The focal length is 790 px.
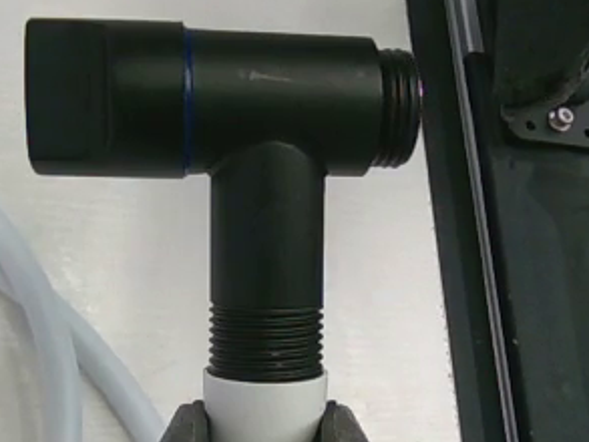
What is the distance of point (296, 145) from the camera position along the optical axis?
0.137 m

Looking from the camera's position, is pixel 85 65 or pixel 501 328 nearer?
pixel 85 65

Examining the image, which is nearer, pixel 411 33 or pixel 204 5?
pixel 204 5

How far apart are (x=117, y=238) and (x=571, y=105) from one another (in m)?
0.286

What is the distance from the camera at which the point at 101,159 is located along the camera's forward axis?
13.3 cm

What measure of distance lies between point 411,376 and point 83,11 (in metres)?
0.251

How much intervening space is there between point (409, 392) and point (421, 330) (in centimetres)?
3.5

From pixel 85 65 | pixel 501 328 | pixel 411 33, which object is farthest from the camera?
pixel 411 33

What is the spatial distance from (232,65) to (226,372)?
51mm

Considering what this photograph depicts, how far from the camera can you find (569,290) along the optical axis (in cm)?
43.4

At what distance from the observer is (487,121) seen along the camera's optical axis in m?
0.467

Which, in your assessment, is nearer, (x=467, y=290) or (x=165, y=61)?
(x=165, y=61)

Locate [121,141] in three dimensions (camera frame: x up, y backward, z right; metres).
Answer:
(0.013, -0.132, -0.028)

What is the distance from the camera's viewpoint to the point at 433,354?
0.393 m

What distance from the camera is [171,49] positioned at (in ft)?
0.435

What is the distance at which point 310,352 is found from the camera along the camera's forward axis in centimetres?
13.6

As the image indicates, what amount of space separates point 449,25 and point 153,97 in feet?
1.325

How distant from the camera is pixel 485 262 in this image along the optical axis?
435mm

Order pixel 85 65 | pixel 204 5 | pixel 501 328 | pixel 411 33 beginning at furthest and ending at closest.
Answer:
pixel 411 33
pixel 204 5
pixel 501 328
pixel 85 65

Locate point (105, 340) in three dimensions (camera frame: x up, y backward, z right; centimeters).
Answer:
(-5.3, -34.5, -8.4)

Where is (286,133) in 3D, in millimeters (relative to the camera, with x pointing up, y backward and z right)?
(14, -136, -1)

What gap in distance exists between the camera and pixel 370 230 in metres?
0.416

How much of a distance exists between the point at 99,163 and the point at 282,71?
0.034m
